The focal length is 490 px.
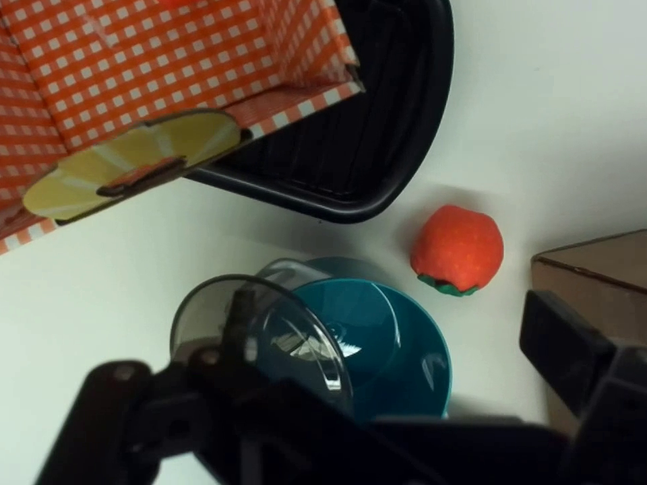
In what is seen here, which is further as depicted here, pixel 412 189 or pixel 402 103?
pixel 412 189

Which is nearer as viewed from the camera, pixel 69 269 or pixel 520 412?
pixel 69 269

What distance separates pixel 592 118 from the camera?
1.082 feet

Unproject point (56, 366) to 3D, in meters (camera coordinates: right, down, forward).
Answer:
(-0.184, 0.086, 0.330)

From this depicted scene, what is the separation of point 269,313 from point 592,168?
238 millimetres

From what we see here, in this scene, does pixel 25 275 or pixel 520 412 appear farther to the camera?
pixel 520 412

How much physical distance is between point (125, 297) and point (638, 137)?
1.157 ft

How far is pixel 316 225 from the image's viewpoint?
0.327m

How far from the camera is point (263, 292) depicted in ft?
0.786

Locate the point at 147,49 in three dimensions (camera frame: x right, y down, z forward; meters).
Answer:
(-0.097, -0.106, 0.266)

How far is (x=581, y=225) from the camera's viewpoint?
13.39 inches

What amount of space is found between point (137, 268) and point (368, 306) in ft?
0.514

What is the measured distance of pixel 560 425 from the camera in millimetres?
332

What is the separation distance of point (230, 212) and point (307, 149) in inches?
2.55

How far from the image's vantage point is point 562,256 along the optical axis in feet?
1.025

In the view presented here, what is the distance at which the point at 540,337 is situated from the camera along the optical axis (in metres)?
0.152

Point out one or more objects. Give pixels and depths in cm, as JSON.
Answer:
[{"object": "black ridged tray", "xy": [323, 164], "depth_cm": 32.1}, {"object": "red round toy", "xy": [459, 245], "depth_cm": 29.1}, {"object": "red checkered box", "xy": [147, 81], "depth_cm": 26.7}, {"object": "lid", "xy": [284, 343], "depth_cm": 24.1}, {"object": "cardboard box", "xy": [600, 304], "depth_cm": 26.9}, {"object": "teal pot", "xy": [407, 343], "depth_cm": 31.9}]

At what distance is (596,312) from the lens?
0.273m
